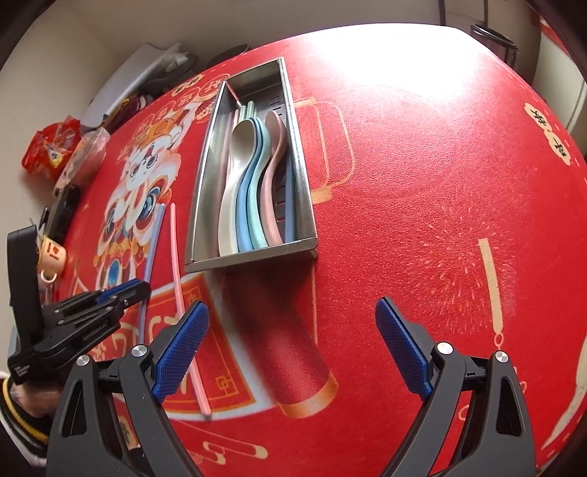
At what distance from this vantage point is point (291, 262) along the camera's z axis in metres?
0.169

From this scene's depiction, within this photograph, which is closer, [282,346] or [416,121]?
[282,346]

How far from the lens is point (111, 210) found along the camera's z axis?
1.031ft

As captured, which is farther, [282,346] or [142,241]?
[142,241]

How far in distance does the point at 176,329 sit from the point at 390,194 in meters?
0.167

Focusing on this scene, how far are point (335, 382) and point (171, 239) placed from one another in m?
0.207

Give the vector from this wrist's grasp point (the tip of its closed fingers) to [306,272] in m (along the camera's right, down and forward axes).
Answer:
(0.011, -0.016, 0.034)

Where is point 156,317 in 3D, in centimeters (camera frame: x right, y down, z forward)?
(-13.6, 7.6, 19.5)

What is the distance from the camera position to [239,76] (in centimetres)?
25.2

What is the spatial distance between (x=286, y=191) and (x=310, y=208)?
0.058 meters

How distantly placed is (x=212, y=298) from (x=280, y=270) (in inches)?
2.56

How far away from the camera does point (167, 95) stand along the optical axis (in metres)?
0.442

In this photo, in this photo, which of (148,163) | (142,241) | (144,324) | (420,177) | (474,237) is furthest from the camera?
(148,163)

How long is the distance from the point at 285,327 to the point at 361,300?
0.184 ft

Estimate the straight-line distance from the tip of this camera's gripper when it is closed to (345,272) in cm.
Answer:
4.8

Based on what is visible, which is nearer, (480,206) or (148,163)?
(480,206)

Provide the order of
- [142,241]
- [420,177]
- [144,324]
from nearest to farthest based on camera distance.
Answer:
[420,177] < [144,324] < [142,241]

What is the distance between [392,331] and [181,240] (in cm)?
20.9

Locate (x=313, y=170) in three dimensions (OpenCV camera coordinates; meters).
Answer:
(0.021, -0.065, 0.193)

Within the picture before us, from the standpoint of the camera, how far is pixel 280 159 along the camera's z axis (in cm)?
19.0

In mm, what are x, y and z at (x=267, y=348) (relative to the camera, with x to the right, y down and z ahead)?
(-16, 76, 152)

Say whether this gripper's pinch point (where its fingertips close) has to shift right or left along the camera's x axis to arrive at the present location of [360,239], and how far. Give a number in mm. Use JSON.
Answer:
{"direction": "right", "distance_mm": 50}

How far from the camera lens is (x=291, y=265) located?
0.168m

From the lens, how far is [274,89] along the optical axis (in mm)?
267

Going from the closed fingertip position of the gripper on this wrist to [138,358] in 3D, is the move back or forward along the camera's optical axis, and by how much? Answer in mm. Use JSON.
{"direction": "back", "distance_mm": 67}

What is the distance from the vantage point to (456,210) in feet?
0.456

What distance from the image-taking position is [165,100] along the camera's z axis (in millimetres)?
431
